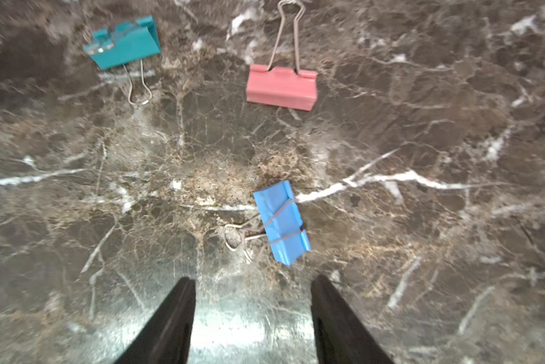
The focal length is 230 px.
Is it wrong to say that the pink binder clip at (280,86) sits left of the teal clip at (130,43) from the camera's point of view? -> Yes
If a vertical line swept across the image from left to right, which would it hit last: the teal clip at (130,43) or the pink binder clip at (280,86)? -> The pink binder clip
